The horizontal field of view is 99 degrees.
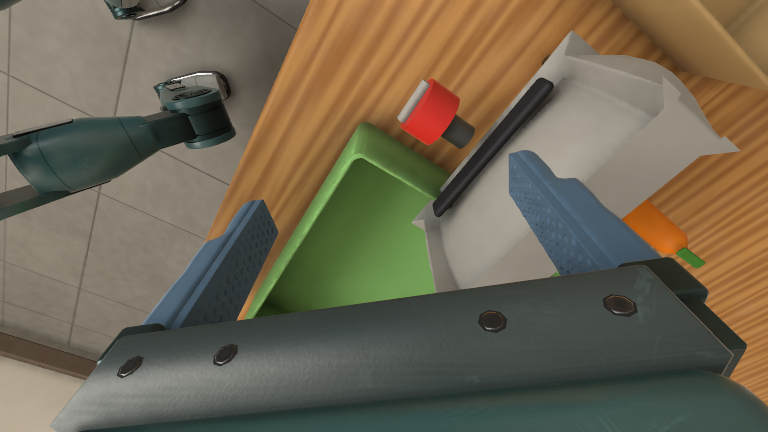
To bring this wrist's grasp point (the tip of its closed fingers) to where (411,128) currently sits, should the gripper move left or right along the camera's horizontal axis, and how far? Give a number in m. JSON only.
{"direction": "right", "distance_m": 0.022}

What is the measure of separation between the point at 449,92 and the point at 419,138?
1.65 inches

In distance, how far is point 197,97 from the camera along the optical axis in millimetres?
625

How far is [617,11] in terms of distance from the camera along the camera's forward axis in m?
0.32

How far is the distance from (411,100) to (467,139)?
5.7 centimetres

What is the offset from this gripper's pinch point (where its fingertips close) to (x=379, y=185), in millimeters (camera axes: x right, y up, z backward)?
(-6, 29, -264)

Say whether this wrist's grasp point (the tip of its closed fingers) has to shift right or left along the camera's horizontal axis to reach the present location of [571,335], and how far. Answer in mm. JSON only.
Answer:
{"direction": "right", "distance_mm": 29}

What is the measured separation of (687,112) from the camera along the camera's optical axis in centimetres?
16.7

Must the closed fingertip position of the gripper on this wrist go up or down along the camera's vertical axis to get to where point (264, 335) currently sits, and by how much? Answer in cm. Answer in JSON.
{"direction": "down", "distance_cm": 3.3}

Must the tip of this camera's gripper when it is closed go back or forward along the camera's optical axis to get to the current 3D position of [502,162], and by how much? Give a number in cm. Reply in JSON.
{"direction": "forward", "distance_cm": 10.4}

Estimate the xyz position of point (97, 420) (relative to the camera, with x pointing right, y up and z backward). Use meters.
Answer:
(-0.050, -0.036, -0.058)

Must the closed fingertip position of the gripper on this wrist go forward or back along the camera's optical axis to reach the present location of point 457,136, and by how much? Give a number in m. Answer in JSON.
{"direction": "forward", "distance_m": 0.122}

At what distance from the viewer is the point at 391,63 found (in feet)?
1.13

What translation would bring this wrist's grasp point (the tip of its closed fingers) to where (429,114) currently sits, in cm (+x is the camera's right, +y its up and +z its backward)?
(3.4, 6.8, -10.1)

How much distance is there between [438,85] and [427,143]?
0.05m

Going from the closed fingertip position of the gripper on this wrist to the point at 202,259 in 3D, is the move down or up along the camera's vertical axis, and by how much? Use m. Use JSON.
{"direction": "down", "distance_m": 0.025}

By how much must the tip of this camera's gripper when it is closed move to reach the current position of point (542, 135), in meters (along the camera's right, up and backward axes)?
(0.111, 0.047, -0.080)

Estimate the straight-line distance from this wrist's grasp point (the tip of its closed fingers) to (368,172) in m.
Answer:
0.26

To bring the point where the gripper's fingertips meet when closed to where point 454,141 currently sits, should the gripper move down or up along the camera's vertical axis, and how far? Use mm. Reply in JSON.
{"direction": "up", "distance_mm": 53}

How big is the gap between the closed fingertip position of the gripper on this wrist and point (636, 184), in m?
0.15
